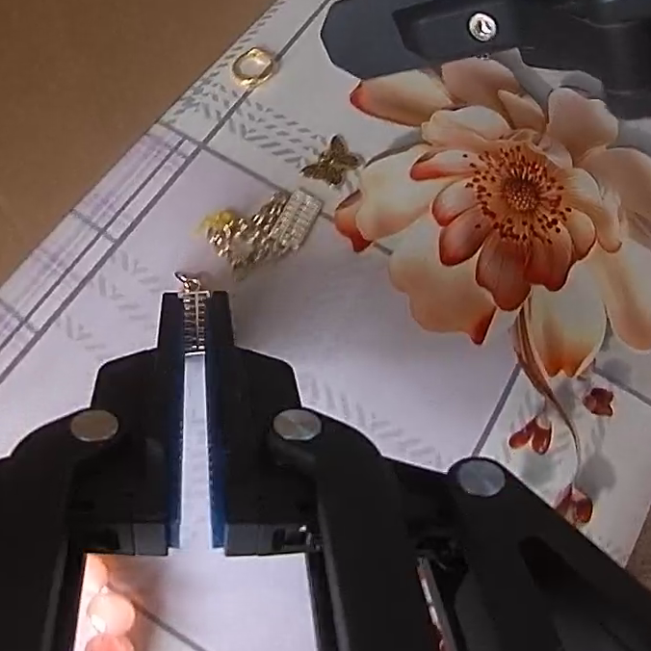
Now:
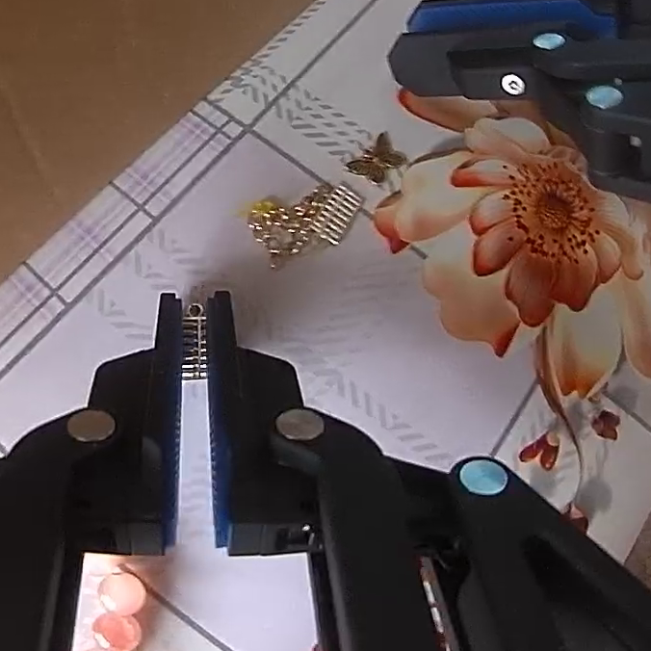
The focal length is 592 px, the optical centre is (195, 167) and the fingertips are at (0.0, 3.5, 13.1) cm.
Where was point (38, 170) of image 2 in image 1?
out of view
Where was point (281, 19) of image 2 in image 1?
[229, 37]
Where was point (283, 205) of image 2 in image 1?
[242, 216]
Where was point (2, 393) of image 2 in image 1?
out of view
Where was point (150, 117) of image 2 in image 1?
[102, 142]
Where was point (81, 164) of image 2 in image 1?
[36, 193]
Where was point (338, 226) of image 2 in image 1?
[298, 231]
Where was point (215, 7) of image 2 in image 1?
[153, 28]
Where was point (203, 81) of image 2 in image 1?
[154, 104]
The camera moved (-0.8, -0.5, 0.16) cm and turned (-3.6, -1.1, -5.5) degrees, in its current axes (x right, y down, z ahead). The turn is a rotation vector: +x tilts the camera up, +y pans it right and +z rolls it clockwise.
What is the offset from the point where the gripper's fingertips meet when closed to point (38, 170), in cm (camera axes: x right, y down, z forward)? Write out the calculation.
Same point in image 1: out of view, so can't triangulate
Estimated depth ~ 11.7 cm
Right of the camera = (x - centre x) * depth / focal length = (38 - 195) * 11.7 / 592 = -3.1 cm
Down from the camera = (y - centre y) * depth / focal length = (170 - 167) * 11.7 / 592 = 0.1 cm
From the fingertips = (right, down, depth) - fingertips = (-3.1, 0.1, 11.7) - (0.0, 3.5, 13.1) = (-3.1, -3.4, -1.4) cm
Between the fingers? no
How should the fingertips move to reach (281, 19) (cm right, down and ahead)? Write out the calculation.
Same point in image 1: (229, 37)
Lens distortion: too large to triangulate
Estimated depth ~ 16.6 cm
Right of the camera = (x - centre x) * depth / focal length = (281 - 195) * 16.6 / 592 = 2.4 cm
Down from the camera = (y - centre y) * depth / focal length = (19 - 167) * 16.6 / 592 = -4.2 cm
From the fingertips = (right, down, depth) - fingertips = (2.4, -4.2, 16.6) - (0.0, 3.5, 13.1) = (2.4, -7.7, 3.5) cm
Between the fingers? no
